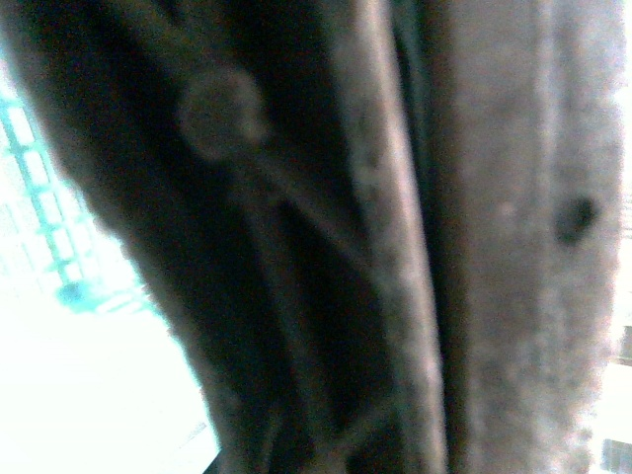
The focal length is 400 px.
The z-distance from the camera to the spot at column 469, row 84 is 5.7 cm.
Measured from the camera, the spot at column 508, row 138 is 6.0 cm away.
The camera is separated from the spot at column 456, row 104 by 5.9 cm.
